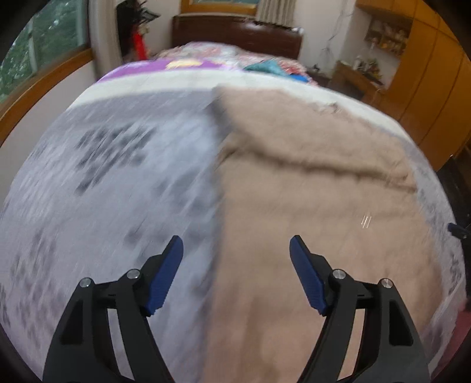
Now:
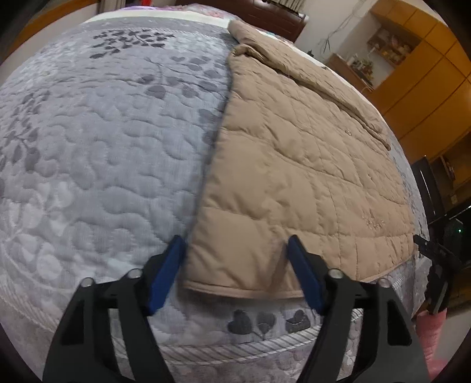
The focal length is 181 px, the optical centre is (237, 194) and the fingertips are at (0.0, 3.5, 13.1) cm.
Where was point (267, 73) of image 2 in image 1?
[263, 182]
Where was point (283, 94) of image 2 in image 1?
[284, 203]
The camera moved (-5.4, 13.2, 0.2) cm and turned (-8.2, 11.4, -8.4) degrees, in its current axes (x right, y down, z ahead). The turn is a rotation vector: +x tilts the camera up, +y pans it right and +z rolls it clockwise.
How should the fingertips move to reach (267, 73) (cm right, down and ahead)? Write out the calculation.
Match in image 1: (263, 182)
Lens distortion: too large to triangulate
Depth ≈ 24.5 cm
Right of the camera ≈ 5.0 cm
Down from the camera ≈ -19.7 cm
From the fingertips = (right, down, depth) − fingertips = (5.0, -19.7, 24.5) − (0.0, 3.5, 13.1) = (5.0, -23.2, 11.4) cm
Would the fingertips close on that exact spot? no
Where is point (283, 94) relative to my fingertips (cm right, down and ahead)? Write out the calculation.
Match in image 1: (284, 203)
Lens distortion: too large to triangulate
Depth ≈ 22.9 cm
Right of the camera ≈ 6.8 cm
Down from the camera ≈ -14.5 cm
From the fingertips = (right, down, depth) − fingertips = (6.8, -14.5, 22.9) − (0.0, 3.5, 13.1) = (6.8, -18.0, 9.8) cm
Would the fingertips close on that exact spot? no
